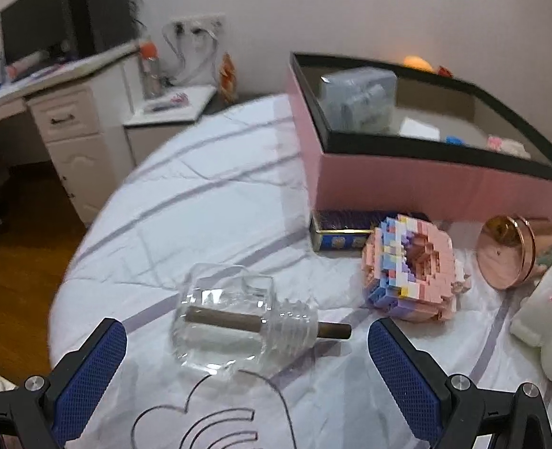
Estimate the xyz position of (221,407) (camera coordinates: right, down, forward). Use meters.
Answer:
(-0.020, 0.072, 0.097)

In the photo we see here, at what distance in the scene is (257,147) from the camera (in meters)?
0.245

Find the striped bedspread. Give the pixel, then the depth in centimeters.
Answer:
(347, 436), 9.0 centimeters

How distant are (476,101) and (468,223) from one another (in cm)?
27.1

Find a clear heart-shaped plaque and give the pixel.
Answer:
(221, 441)

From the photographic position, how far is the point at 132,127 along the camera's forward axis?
0.983 meters

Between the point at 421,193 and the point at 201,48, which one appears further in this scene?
the point at 201,48

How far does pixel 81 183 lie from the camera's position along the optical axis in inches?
38.74

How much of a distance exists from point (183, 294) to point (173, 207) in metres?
0.070

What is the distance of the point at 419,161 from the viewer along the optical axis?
0.156 m

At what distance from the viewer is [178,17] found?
3.313 ft

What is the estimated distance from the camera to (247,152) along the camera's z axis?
238 mm

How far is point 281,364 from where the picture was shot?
0.113 metres

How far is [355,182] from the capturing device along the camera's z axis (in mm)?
165

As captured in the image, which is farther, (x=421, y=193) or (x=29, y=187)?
(x=29, y=187)

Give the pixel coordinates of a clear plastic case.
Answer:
(361, 97)

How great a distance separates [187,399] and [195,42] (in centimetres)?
136.8

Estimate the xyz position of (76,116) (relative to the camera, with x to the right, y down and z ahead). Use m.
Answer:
(-0.669, -0.382, 0.783)

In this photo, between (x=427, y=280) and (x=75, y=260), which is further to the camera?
(x=75, y=260)

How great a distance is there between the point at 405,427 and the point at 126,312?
5.43 inches
